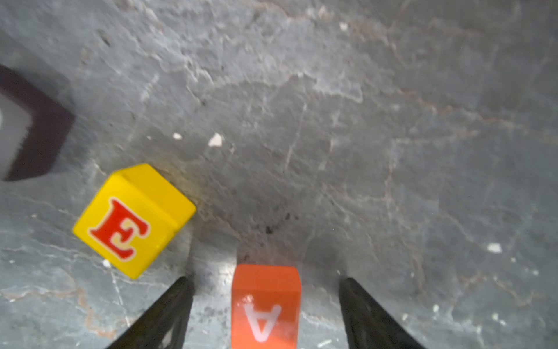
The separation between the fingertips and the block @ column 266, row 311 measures 19mm.
